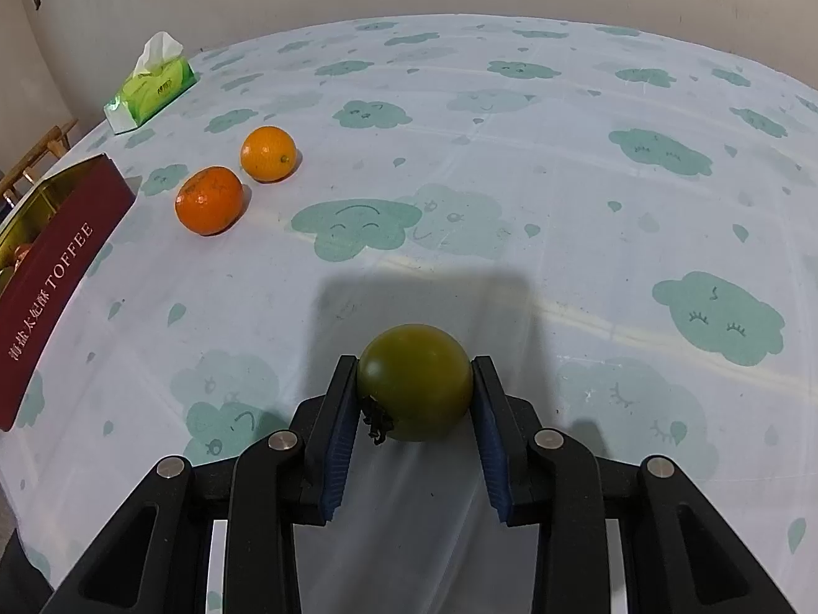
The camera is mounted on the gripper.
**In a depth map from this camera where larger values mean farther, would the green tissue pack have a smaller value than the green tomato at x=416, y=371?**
No

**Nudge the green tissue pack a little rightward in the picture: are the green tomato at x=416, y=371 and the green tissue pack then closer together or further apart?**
Closer together

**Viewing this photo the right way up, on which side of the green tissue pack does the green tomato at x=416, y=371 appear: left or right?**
Right

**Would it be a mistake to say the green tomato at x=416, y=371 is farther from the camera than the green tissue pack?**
Yes

